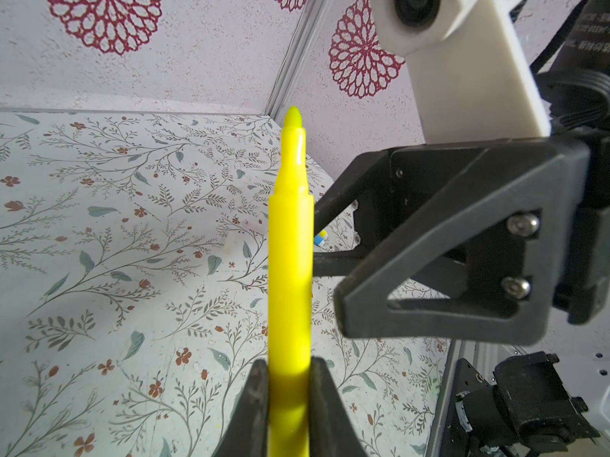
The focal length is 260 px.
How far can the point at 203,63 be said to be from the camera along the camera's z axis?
57.2 centimetres

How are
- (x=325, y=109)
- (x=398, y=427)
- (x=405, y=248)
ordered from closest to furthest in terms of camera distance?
1. (x=405, y=248)
2. (x=398, y=427)
3. (x=325, y=109)

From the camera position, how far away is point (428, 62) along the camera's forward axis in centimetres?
11.1

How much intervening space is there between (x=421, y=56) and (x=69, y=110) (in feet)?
1.89

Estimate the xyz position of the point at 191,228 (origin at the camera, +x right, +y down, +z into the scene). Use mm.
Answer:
(-174, -1, 382)

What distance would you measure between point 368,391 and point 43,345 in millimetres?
369

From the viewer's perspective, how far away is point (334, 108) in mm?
731

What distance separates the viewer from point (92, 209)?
324 mm

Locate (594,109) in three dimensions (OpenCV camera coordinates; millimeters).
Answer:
(136, -53, 128)

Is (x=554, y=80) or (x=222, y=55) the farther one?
(x=222, y=55)

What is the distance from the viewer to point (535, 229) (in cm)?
8.5

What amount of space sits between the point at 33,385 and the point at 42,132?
340 mm

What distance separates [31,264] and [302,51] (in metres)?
0.74

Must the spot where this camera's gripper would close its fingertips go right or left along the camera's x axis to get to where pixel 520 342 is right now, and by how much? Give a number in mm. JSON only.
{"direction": "right", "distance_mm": 83}

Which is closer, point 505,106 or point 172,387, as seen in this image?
point 505,106

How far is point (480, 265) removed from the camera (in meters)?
0.10

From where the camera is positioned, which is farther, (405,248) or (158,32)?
(158,32)

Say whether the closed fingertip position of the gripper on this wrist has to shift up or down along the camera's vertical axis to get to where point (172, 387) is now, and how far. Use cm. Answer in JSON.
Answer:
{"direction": "down", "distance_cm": 9.9}

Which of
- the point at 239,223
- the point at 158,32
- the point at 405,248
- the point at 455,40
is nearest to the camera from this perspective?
the point at 405,248

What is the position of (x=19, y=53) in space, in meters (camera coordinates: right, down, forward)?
(-0.423, -0.244, 0.352)

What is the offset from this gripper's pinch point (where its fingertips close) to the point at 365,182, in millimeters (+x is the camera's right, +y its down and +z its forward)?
(36, -72, 38)

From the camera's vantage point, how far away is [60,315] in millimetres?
240

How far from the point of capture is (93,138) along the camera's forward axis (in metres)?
0.40

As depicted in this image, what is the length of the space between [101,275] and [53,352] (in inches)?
3.17

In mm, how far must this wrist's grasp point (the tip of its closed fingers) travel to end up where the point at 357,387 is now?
311

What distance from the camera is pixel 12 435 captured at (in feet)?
0.60

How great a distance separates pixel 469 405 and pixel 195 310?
1.354 feet
